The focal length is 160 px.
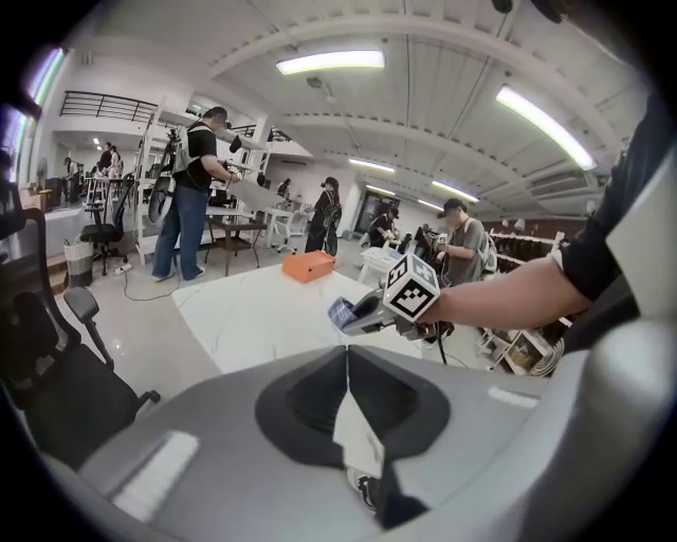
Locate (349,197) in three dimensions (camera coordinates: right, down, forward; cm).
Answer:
(27.7, -232.4, 490.1)

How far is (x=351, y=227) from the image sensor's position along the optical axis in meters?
5.235

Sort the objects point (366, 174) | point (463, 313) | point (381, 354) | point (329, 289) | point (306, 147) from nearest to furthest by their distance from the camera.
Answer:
point (381, 354) < point (463, 313) < point (329, 289) < point (306, 147) < point (366, 174)

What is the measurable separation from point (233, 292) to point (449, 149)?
3527mm

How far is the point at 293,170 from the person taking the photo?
5076mm

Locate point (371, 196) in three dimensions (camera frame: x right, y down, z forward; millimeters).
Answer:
(995, -2358, 4852)

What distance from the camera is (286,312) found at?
0.460 meters

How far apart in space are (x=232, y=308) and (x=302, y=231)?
2.931 metres

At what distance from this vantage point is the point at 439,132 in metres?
1.907

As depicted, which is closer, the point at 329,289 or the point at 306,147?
the point at 329,289

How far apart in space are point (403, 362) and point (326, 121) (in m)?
3.772

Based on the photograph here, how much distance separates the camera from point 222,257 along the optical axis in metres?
2.056

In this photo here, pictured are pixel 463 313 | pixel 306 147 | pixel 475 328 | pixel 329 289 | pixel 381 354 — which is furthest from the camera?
pixel 306 147

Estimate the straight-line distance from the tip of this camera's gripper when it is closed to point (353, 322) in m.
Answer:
0.205

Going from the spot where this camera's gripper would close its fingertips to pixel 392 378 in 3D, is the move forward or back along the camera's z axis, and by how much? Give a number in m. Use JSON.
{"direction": "back", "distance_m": 0.044}

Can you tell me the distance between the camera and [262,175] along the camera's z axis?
8.181ft

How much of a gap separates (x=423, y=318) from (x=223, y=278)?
61.4 centimetres

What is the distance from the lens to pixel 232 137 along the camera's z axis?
1.716 m

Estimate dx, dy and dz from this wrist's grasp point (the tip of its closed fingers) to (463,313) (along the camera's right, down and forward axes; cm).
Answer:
(20.7, 2.5, 12.4)

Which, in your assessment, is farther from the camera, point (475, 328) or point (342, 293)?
point (475, 328)

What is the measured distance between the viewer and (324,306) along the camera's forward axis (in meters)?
0.554

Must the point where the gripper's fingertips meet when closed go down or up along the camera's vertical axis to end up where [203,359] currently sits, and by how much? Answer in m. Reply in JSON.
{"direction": "down", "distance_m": 0.128}

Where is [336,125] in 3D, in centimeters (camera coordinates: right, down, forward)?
(-8.1, -282.9, 251.1)

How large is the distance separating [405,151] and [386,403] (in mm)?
4310

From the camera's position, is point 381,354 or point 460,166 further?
point 460,166

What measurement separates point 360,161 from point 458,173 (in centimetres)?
243.3

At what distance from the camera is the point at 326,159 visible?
4.680 meters
